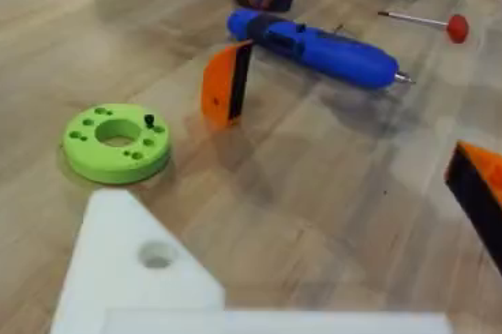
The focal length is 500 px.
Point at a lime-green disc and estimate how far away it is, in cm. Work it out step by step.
Position in the image: (117, 132)
Edges: (63, 143), (168, 143)
Size in the image = 168 - 63 = 105 px
True size: about 8.4 cm
Distance from the camera = focal length * true size / size in the image = 500 * 8.4 / 105 = 40.0 cm
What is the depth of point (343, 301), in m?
0.334
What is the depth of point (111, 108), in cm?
44.3
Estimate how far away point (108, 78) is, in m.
0.520
